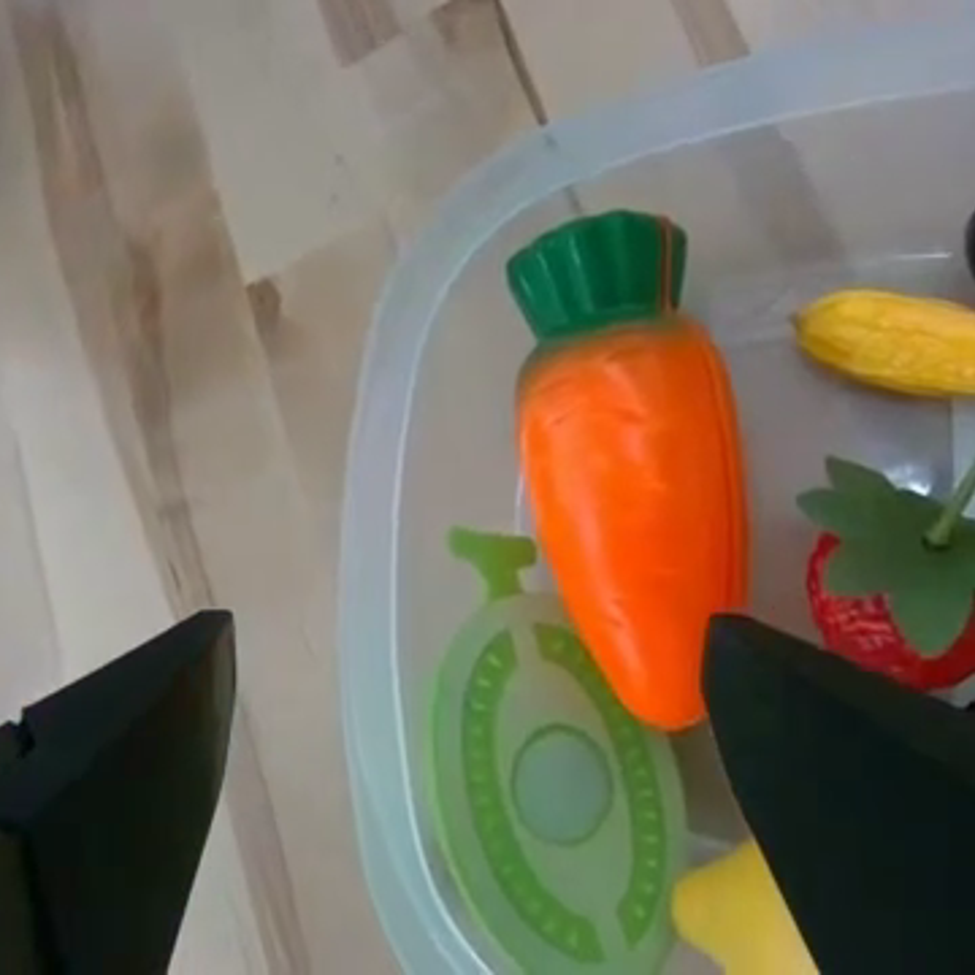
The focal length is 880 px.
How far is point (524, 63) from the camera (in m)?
0.23
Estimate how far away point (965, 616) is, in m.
0.15
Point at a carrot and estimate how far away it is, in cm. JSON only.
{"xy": [629, 429], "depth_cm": 15.9}
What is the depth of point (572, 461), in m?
0.16
